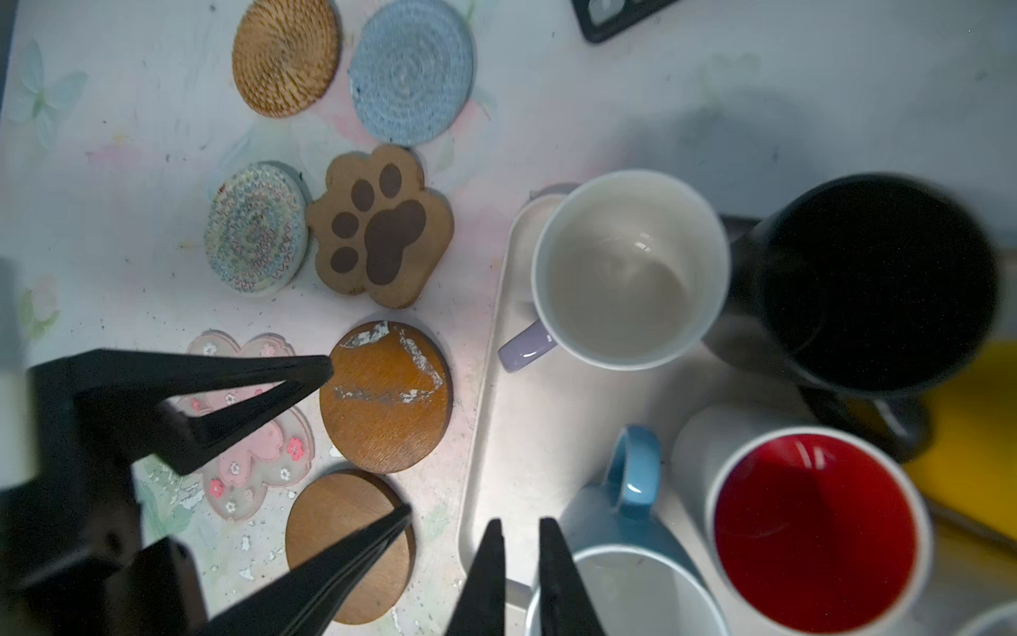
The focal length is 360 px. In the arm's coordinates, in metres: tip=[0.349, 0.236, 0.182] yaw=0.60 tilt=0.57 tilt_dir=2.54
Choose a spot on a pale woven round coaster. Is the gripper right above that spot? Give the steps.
Pale woven round coaster: pixel (287, 32)
Where the gripper would land: (565, 421)
Gap right in the image ≈ -0.234 m
Gap up in the image ≈ 0.307 m
Image right, in the arm's axes = (cos(yaw), sin(yaw)) = (cos(0.60), sin(0.60)) = (0.825, 0.565)
Image up, in the arm's axes = (-sin(yaw), cos(yaw)) = (-0.565, 0.825)
Move = gap right * image right + gap up * image up = -0.234 * (0.825, 0.565) + 0.307 * (-0.565, 0.825) = (-0.367, 0.121) m
Goal = tip + move = (0.349, 0.236) + (-0.367, 0.121) = (-0.018, 0.357) m
Distance to move = sqrt((-0.367)^2 + 0.121^2) = 0.386 m
Lined up (within 0.02 m)? 0.386 >= 0.02, so no
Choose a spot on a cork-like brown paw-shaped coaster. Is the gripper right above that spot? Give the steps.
Cork-like brown paw-shaped coaster: pixel (379, 221)
Where the gripper would land: (565, 421)
Gap right in the image ≈ -0.146 m
Gap up in the image ≈ 0.145 m
Image right, in the arm's axes = (cos(yaw), sin(yaw)) = (cos(0.60), sin(0.60)) = (0.825, 0.565)
Image up, in the arm's axes = (-sin(yaw), cos(yaw)) = (-0.565, 0.825)
Move = gap right * image right + gap up * image up = -0.146 * (0.825, 0.565) + 0.145 * (-0.565, 0.825) = (-0.202, 0.037) m
Goal = tip + move = (0.349, 0.236) + (-0.202, 0.037) = (0.147, 0.273) m
Distance to move = sqrt((-0.202)^2 + 0.037^2) = 0.205 m
Lined up (within 0.02 m)? 0.205 >= 0.02, so no
